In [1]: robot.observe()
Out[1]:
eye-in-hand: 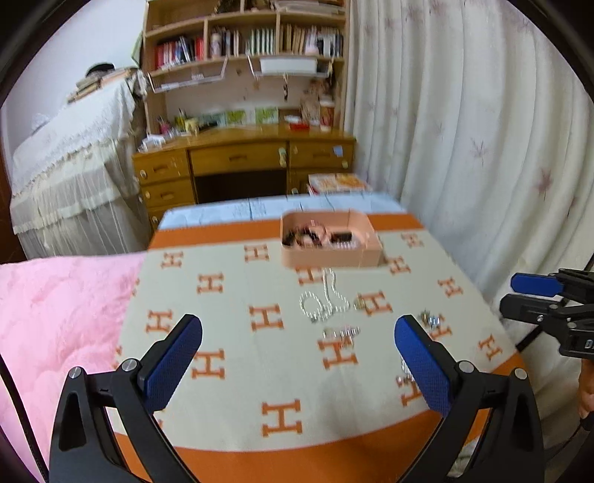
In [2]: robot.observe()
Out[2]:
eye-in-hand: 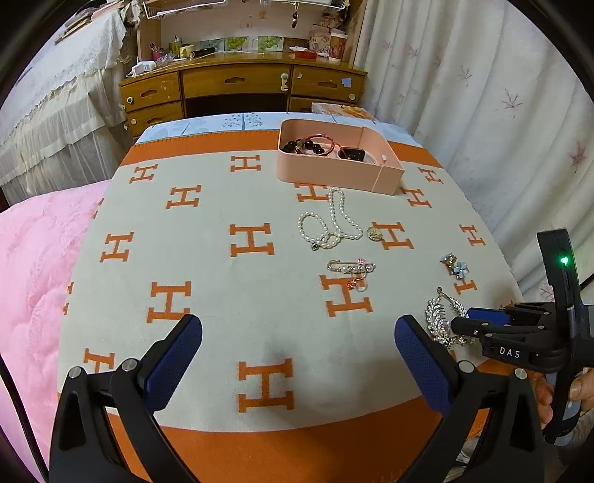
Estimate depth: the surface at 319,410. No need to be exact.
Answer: The camera sees the surface at 319,410 at a depth of 15 cm.
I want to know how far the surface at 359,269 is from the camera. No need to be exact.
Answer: The range from the camera to the surface at 359,269 is 23 cm.
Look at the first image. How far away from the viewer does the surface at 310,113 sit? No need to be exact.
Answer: The depth of the surface at 310,113 is 126 cm.
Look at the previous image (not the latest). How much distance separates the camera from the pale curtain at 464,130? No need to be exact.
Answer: From the lens, the pale curtain at 464,130 is about 38 cm away.
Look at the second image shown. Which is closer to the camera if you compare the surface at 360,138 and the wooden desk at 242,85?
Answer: Weighing the surface at 360,138 against the wooden desk at 242,85 for camera distance, the nearer is the surface at 360,138.
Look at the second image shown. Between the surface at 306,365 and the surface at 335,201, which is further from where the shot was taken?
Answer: When the surface at 335,201 and the surface at 306,365 are compared by camera distance, the farther is the surface at 335,201.
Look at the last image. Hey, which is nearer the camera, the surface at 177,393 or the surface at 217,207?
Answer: For the surface at 177,393 versus the surface at 217,207, closer to the camera is the surface at 177,393.
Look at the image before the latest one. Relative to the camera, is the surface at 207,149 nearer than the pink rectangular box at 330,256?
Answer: no
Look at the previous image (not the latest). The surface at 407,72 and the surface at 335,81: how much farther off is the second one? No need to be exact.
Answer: The depth gap between the surface at 407,72 and the farther surface at 335,81 is 57 cm.
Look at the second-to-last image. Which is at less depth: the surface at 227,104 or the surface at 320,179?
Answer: Measured from the camera, the closer of the surface at 227,104 and the surface at 320,179 is the surface at 320,179.
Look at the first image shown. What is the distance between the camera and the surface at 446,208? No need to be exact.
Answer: The distance from the camera to the surface at 446,208 comes out to 51 cm.
